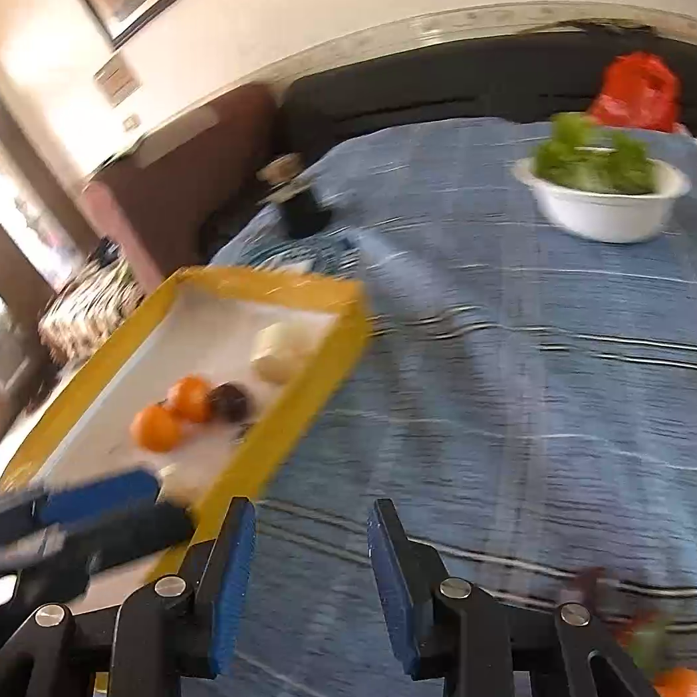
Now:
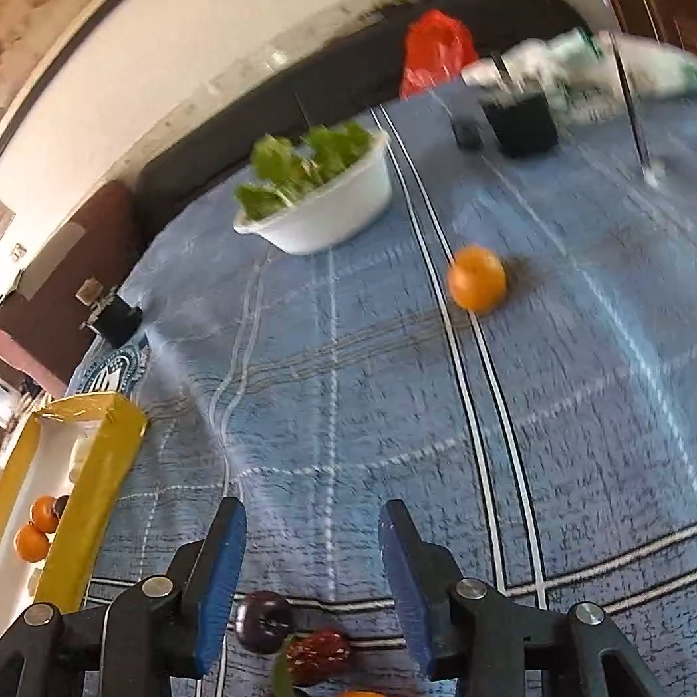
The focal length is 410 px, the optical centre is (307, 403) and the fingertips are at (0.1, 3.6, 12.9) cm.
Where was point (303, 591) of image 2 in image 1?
[618, 572]
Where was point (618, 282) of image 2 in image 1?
out of view
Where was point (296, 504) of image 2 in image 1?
[624, 484]
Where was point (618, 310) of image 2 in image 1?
out of view
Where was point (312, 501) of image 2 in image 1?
[637, 486]
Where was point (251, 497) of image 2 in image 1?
[561, 463]
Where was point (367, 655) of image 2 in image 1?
[672, 638]
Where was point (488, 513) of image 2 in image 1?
out of view
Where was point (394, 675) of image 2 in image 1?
[693, 657]
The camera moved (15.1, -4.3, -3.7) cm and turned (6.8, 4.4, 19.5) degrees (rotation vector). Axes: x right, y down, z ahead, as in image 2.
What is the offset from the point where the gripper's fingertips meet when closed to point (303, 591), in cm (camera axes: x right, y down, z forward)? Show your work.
Match in image 1: (618, 572)
Lens distortion: too large to triangulate
Depth by eye ≈ 17.2 cm
Right of the camera ≈ -0.2 cm
Down from the camera ≈ 8.5 cm
From the fingertips = (right, down, depth) - fingertips = (-0.2, 8.5, 17.2) - (0.1, 3.6, 12.9) = (-0.3, 4.9, 4.3) cm
Would the fingertips close on that exact spot? no
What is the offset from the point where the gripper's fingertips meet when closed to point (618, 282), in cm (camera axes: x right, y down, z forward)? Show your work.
Match in image 1: out of view, so can't triangulate
Depth by eye ≈ 15.5 cm
Right of the camera ≈ 15.6 cm
Down from the camera ≈ -6.0 cm
From the fingertips = (right, down, depth) - fingertips = (15.6, -6.0, 15.5) - (0.1, 3.6, 12.9) = (15.5, -9.6, 2.6) cm
Would the fingertips close on that exact spot? no
